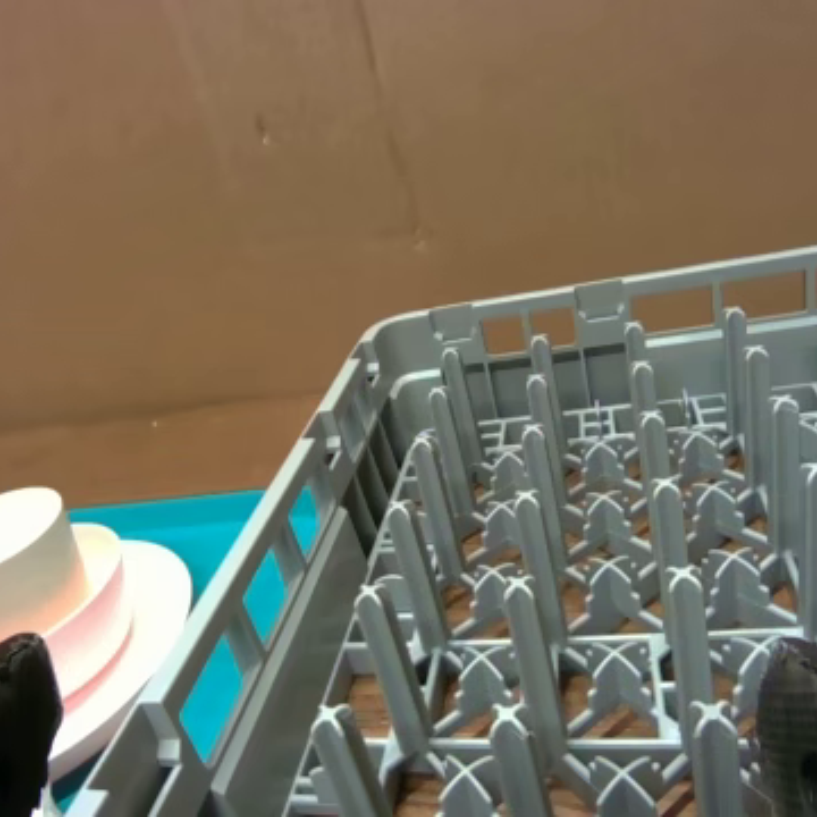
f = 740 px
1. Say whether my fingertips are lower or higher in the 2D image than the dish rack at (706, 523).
Lower.
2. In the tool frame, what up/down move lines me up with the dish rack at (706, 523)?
Down 5.2 inches.
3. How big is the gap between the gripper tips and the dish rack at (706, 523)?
12.2 inches.
